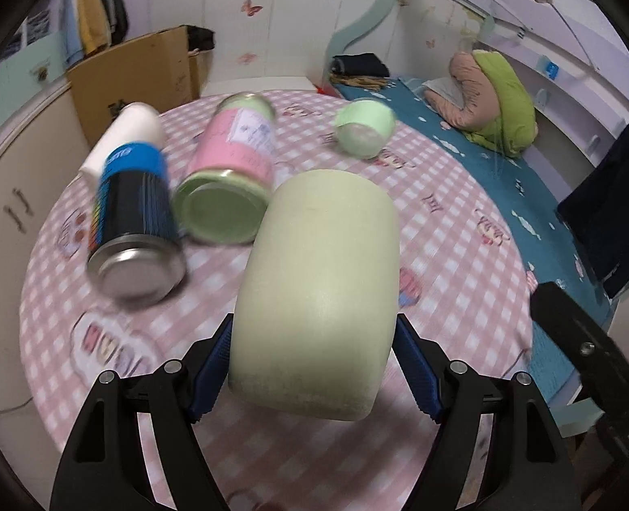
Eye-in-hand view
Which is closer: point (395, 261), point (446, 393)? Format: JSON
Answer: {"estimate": "point (446, 393)"}
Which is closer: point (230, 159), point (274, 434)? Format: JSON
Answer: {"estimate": "point (274, 434)"}
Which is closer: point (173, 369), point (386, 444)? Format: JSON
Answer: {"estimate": "point (173, 369)"}
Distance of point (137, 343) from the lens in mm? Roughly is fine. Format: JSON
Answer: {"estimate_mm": 127}
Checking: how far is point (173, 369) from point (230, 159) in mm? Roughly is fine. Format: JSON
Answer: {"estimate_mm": 117}
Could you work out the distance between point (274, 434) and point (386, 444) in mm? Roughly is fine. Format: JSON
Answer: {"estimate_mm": 66}
